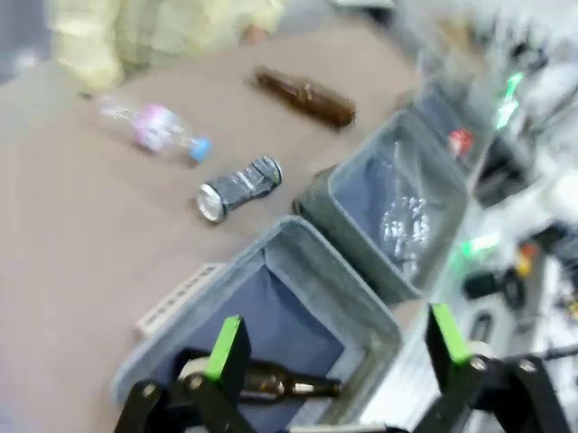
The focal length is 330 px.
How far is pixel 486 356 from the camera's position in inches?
3.60

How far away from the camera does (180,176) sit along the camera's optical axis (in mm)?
414

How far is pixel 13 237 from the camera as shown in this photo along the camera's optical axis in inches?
11.12

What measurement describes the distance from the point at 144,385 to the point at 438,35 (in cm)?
202.4

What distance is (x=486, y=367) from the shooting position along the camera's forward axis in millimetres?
85

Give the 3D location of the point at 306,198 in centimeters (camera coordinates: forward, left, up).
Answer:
(45.1, -1.5, 4.8)

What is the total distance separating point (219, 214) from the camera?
15.18 inches

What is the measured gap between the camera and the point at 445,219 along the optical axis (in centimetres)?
58.7

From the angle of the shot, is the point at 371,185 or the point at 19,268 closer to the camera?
the point at 19,268

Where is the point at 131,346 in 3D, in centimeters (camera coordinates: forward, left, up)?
(31.8, 18.3, -12.7)

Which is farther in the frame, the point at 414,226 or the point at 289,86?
the point at 414,226

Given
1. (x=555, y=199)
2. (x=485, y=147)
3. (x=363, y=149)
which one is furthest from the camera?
(x=485, y=147)

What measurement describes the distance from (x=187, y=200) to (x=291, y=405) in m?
0.293

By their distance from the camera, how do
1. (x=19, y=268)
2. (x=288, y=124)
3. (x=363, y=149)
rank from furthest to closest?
(x=288, y=124), (x=363, y=149), (x=19, y=268)

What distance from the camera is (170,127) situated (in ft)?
1.256

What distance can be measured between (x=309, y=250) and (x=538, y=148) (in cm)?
208.6

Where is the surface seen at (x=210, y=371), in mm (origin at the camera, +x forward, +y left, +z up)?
(102, 29, -47)

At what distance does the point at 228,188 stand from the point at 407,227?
1.153ft

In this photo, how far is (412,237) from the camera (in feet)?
1.878

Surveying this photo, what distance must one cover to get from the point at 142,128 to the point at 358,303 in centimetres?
35.1

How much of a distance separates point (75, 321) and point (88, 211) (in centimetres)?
13.3

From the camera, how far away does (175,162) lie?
1.367 feet

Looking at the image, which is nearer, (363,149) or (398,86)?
(363,149)
